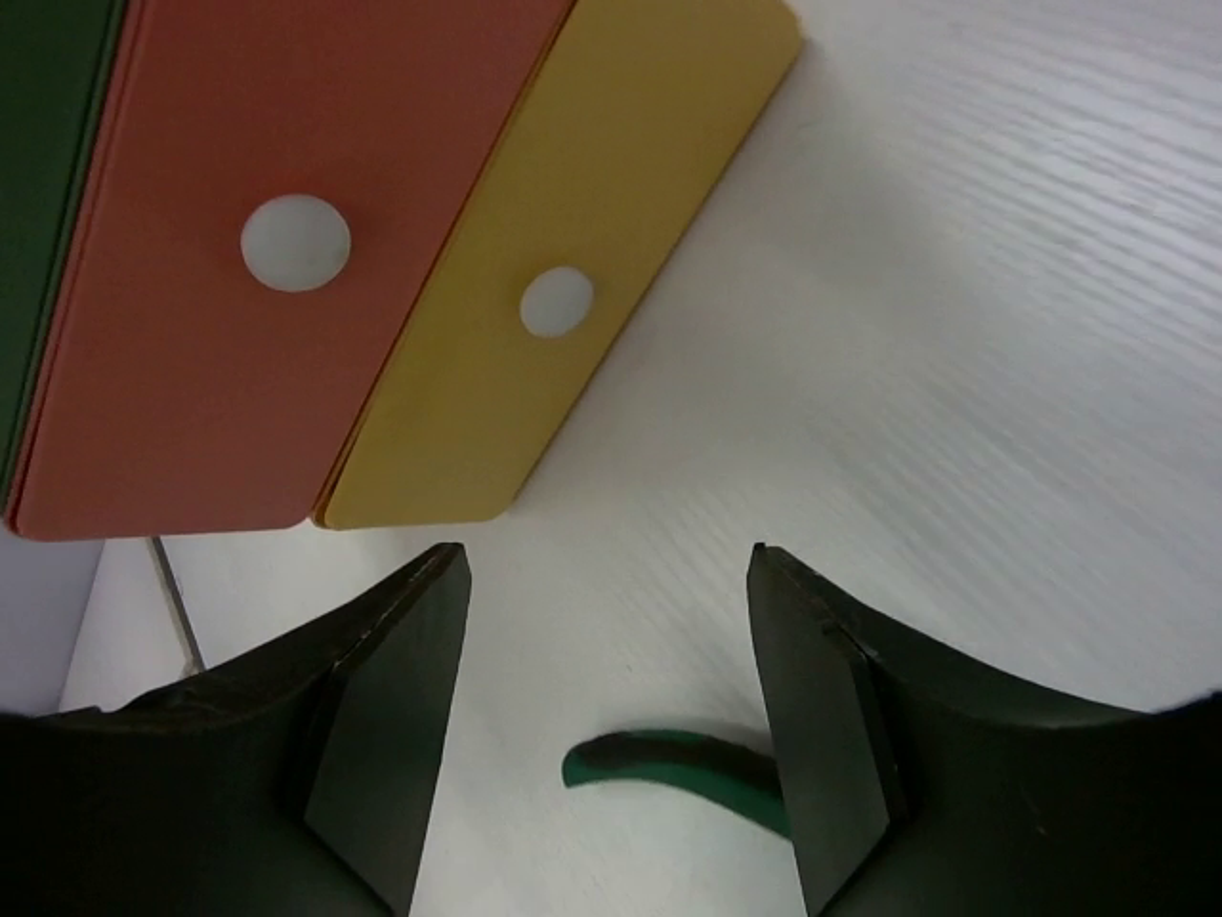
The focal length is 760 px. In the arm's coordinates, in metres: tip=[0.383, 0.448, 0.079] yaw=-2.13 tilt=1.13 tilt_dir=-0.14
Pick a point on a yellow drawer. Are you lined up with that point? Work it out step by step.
Yellow drawer: at (652, 90)
Spot straight below the gripper: (780, 555)
Error right in the image ~ -0.003 m
Error up in the image ~ 0.112 m
Image right, in the arm's axes = (cos(yaw), sin(yaw)) = (cos(-2.13), sin(-2.13)) = (-0.531, -0.848)
Image up, in the arm's axes = (-sin(yaw), cos(yaw)) = (0.848, -0.531)
Move = error right * image right + error up * image up = -0.003 * (-0.531, -0.848) + 0.112 * (0.848, -0.531) = (0.097, -0.057) m
New position = tip + move = (0.383, 0.448) + (0.097, -0.057) = (0.480, 0.391) m
Distance to move = sqrt(0.097**2 + (-0.057)**2) = 0.113 m
Lined up (within 0.02 m)? 0.113 >= 0.02, so no
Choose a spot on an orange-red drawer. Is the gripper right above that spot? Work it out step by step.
Orange-red drawer: at (201, 392)
Spot straight below the gripper: (780, 555)
Error right in the image ~ -0.075 m
Error up in the image ~ 0.038 m
Image right, in the arm's axes = (cos(yaw), sin(yaw)) = (cos(-2.13), sin(-2.13)) = (-0.531, -0.848)
Image up, in the arm's axes = (-sin(yaw), cos(yaw)) = (0.848, -0.531)
Move = error right * image right + error up * image up = -0.075 * (-0.531, -0.848) + 0.038 * (0.848, -0.531) = (0.072, 0.043) m
New position = tip + move = (0.383, 0.448) + (0.072, 0.043) = (0.455, 0.491) m
Distance to move = sqrt(0.072**2 + 0.043**2) = 0.084 m
Lined up (within 0.02 m)? 0.084 >= 0.02, so no
